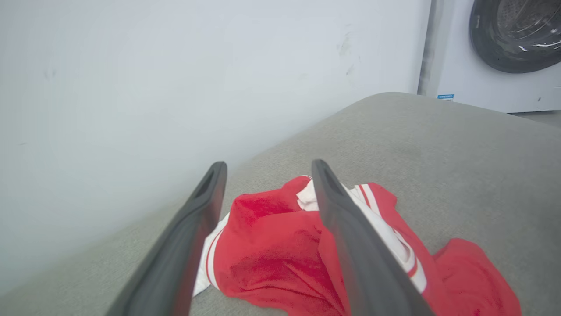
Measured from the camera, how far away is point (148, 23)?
0.399 meters

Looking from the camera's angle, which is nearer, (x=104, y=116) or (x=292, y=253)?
(x=292, y=253)

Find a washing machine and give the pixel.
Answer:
[495, 88]

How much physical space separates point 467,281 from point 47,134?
2.187 feet

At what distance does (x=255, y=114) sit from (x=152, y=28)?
0.957 ft

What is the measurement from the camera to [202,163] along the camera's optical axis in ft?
1.865

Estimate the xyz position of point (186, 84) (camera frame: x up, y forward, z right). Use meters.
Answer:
(0.151, 0.475, -0.203)

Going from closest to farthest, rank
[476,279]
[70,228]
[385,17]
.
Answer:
[476,279] < [70,228] < [385,17]

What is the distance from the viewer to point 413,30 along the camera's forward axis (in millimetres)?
768

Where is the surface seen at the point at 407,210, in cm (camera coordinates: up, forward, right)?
(-7.5, 27.2, 16.6)

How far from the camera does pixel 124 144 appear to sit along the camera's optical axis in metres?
0.464

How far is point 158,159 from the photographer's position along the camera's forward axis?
0.512 meters

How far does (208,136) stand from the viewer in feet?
1.798

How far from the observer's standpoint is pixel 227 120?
1.822 ft

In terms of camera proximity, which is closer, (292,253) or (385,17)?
(292,253)

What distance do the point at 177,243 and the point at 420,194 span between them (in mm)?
319

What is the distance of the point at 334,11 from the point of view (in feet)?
1.905

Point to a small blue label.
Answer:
(445, 97)

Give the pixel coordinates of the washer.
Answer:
[460,66]

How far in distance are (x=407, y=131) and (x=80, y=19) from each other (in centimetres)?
63.2
